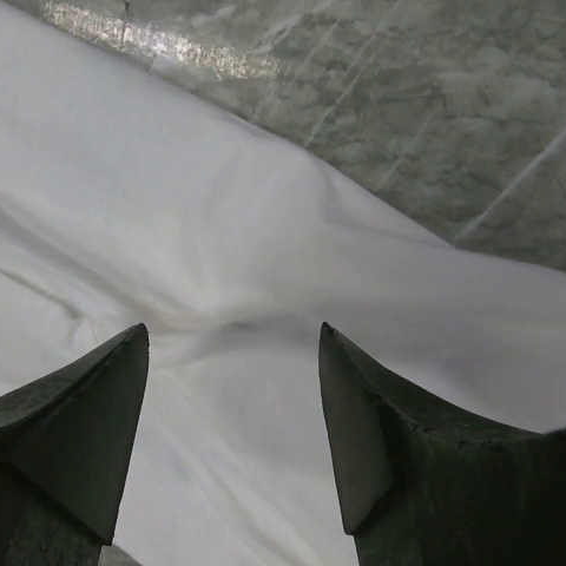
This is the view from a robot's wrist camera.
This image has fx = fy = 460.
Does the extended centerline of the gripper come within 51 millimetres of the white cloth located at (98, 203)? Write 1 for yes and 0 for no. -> 0
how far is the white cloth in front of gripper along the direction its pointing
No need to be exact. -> Estimated 79 millimetres.
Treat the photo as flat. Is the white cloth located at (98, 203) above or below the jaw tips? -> In the photo, the white cloth located at (98, 203) is above the jaw tips.
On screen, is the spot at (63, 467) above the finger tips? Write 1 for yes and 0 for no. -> 0.
